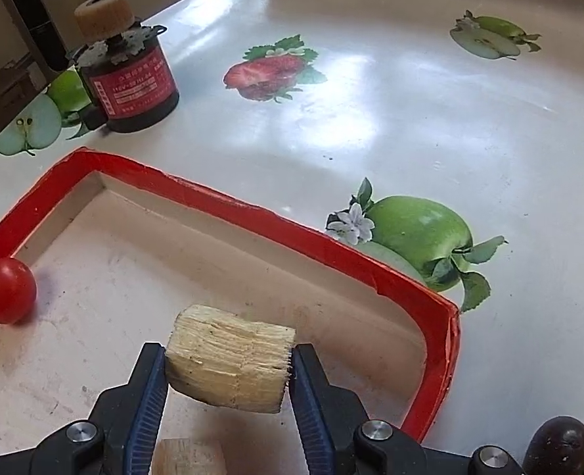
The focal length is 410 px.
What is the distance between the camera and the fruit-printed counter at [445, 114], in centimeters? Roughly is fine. 23
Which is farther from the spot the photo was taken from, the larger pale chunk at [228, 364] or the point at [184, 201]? point at [184, 201]
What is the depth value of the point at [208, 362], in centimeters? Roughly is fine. 11
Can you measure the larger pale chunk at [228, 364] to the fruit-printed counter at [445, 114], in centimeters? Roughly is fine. 19
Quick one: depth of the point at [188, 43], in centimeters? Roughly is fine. 32
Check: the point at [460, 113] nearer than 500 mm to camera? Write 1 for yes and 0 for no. 1
